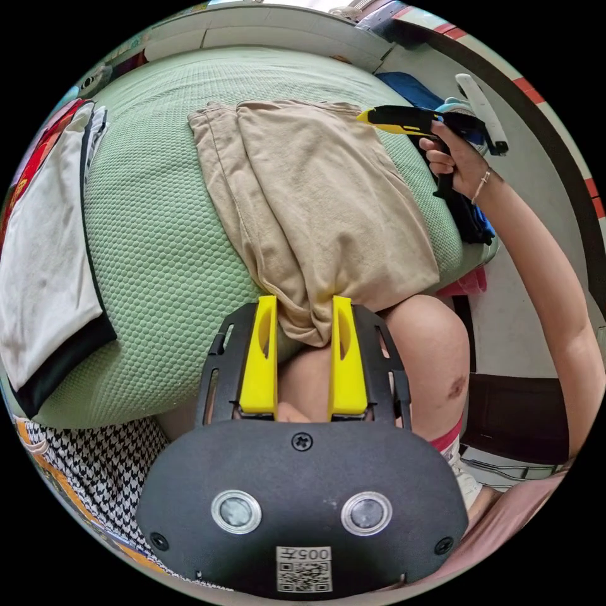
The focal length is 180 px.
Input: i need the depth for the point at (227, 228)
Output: 15.9 centimeters
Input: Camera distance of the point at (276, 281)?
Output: 16.9 centimeters
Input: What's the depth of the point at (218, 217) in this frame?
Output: 16.0 centimeters
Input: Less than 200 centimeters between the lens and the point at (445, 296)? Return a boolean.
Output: true
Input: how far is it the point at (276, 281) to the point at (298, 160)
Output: 15.7 centimeters
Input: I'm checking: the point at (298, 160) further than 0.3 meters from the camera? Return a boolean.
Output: false
